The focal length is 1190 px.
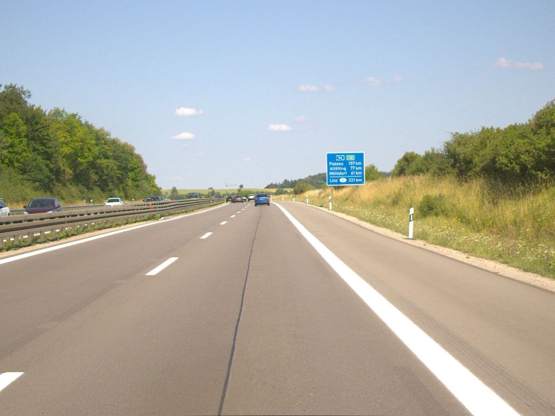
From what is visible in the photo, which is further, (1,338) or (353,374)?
(1,338)

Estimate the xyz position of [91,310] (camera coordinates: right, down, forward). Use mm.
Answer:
(-2363, 1289, 15081)

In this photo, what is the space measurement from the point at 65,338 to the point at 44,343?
43 cm

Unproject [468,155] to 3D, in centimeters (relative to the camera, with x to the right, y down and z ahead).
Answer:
(1068, -292, 6647)

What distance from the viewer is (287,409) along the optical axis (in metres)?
8.33

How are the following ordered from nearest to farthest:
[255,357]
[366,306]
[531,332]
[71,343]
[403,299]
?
[255,357] → [71,343] → [531,332] → [366,306] → [403,299]

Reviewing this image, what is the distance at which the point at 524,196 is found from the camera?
4284 centimetres

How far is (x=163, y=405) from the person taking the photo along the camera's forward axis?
27.7 ft

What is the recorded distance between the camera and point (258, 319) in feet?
46.3

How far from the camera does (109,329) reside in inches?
510

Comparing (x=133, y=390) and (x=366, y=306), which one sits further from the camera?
(x=366, y=306)

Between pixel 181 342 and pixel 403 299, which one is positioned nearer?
pixel 181 342

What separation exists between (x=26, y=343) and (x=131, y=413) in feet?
12.9

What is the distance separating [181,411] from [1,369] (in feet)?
8.21

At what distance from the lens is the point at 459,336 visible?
12.5 metres

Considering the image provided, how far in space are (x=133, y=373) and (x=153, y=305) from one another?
19.4 ft

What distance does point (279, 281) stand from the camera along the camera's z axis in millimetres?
19733

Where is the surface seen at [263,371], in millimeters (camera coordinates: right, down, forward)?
(-123, 1382, 10136)

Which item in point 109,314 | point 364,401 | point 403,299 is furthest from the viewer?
point 403,299

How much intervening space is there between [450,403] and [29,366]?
3.70 metres

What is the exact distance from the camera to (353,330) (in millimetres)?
13128

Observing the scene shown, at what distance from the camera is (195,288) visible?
18621mm

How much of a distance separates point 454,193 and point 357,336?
45.9m
